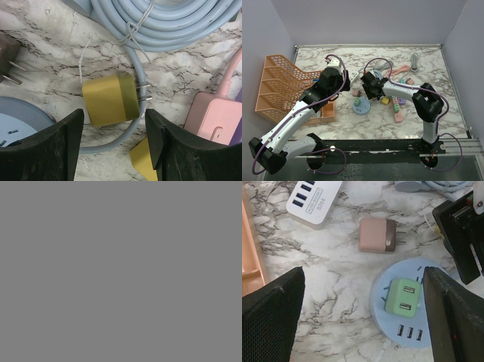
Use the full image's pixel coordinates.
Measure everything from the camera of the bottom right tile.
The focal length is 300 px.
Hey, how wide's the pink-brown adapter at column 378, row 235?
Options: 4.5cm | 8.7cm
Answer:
4.5cm
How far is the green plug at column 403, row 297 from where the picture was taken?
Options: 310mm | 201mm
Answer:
310mm
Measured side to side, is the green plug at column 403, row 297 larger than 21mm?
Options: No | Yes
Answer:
Yes
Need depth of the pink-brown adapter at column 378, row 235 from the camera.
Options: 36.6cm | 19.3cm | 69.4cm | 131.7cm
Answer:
36.6cm
